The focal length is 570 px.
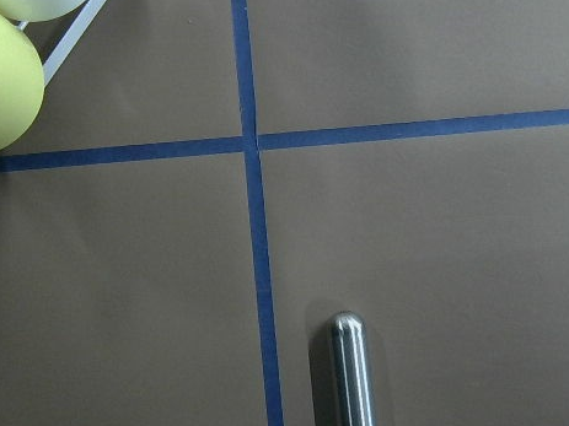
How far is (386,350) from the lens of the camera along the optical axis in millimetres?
356

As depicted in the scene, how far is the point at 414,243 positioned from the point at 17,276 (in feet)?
0.81

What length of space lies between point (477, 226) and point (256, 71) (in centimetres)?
16.9

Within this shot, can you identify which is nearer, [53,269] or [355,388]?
[355,388]

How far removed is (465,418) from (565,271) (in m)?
0.11

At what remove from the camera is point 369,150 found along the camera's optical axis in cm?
35.4

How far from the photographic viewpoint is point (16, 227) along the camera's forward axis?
1.204 ft

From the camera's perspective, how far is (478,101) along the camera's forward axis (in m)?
0.35

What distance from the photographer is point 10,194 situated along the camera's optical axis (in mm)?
367

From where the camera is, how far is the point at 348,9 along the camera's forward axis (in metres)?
0.35

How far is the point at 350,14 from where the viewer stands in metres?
0.35

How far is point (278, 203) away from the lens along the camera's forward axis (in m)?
0.36

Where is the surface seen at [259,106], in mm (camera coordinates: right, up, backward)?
(-15, 67, -357)

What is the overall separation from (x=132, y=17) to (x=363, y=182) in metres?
0.17

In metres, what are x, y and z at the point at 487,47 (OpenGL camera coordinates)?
(0.127, 0.104, -0.348)

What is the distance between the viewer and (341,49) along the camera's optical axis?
0.35m

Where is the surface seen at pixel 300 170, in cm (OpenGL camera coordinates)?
(1.0, 2.7, -35.6)

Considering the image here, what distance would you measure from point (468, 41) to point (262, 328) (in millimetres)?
221

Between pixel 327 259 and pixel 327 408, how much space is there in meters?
0.09
